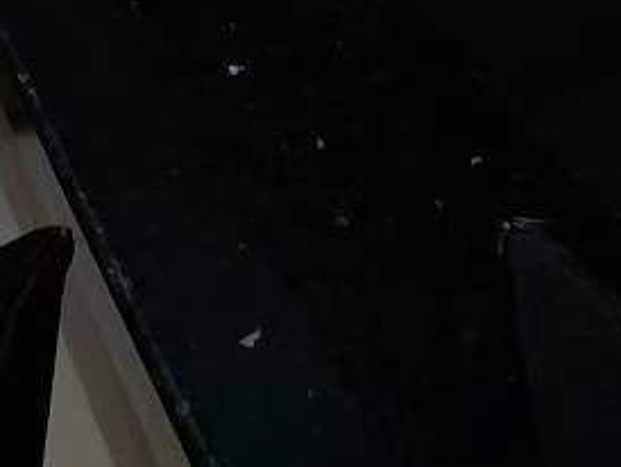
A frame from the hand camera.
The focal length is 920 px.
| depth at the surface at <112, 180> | 137 millimeters. |
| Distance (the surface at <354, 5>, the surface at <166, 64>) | 36 millimeters. |
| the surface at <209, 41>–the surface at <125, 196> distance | 35 millimeters. |
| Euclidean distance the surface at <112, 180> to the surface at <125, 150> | 6 millimeters. |
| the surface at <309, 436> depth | 111 millimeters. |
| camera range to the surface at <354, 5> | 161 millimeters. |
